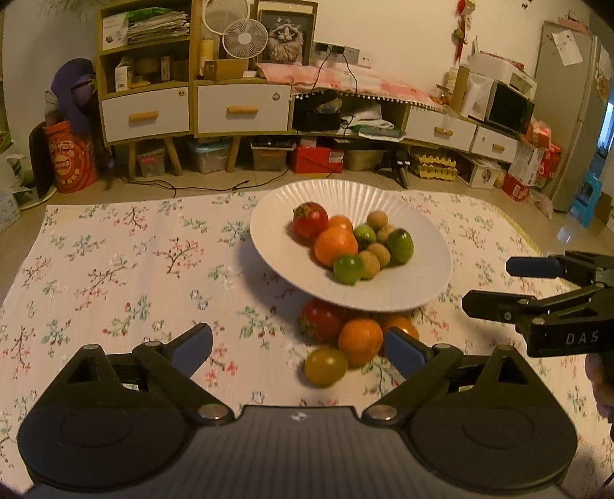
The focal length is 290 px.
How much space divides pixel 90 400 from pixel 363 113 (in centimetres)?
132.2

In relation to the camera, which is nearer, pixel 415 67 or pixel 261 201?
pixel 261 201

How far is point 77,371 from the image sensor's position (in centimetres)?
6.4

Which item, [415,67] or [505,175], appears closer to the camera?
[415,67]

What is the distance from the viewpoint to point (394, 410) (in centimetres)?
5.7

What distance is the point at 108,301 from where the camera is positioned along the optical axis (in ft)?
0.736

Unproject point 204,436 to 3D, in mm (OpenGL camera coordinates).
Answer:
(-19, -35, -48)

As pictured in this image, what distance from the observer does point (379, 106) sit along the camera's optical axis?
1127mm

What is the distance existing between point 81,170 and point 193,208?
1080 mm

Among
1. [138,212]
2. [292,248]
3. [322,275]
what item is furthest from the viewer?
[138,212]

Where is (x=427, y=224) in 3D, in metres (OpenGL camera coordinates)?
(0.152, 0.045, -0.311)

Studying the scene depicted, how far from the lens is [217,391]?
7.34 inches

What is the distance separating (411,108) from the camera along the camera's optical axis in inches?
42.55

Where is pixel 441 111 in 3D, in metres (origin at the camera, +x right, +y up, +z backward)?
(0.691, 0.728, -1.113)

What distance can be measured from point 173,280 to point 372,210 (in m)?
0.243

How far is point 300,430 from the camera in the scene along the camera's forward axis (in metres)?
0.051

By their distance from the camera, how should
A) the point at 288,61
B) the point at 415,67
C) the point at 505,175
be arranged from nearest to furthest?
1. the point at 288,61
2. the point at 415,67
3. the point at 505,175

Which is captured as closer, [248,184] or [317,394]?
[317,394]

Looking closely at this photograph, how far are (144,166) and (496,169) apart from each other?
1.914m

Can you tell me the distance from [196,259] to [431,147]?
4.450 feet

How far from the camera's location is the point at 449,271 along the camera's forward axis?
0.249 meters

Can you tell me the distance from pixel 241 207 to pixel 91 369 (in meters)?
0.308

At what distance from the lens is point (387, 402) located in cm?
6.1
